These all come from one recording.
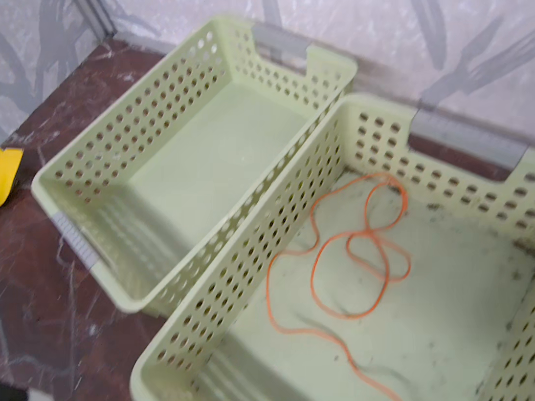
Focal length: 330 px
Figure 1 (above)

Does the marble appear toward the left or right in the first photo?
left
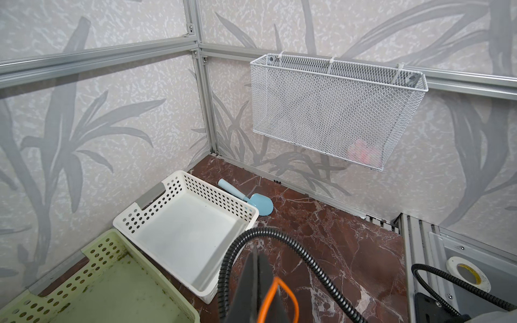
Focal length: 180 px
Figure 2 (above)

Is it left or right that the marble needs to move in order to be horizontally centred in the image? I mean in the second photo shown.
left
